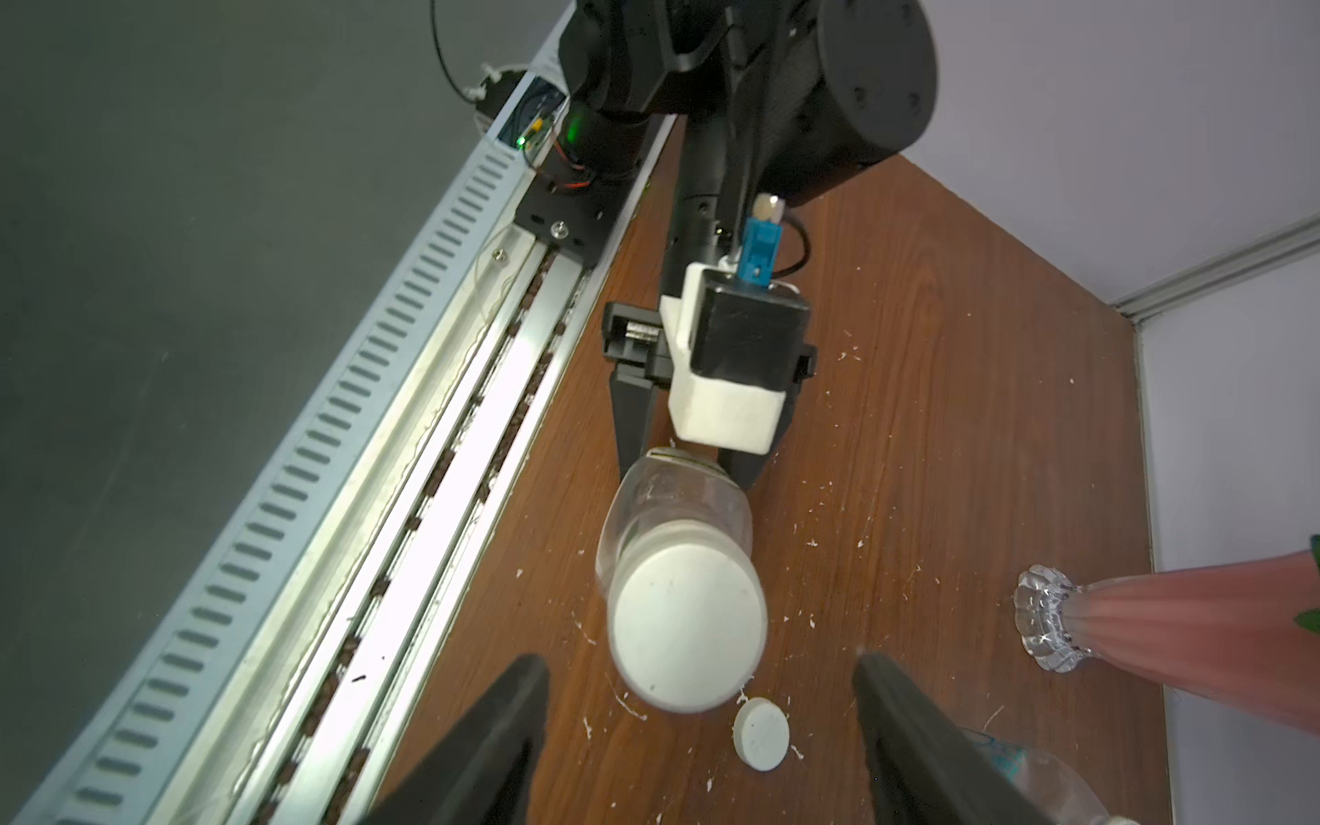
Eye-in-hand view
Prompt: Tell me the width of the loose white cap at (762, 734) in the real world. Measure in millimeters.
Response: 47 mm

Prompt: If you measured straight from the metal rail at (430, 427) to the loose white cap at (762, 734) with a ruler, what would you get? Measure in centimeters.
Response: 31.1 cm

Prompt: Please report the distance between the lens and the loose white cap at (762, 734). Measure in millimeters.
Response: 336 mm

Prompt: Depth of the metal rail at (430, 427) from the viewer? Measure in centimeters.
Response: 31.3 cm

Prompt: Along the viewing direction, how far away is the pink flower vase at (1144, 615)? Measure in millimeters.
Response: 353 mm

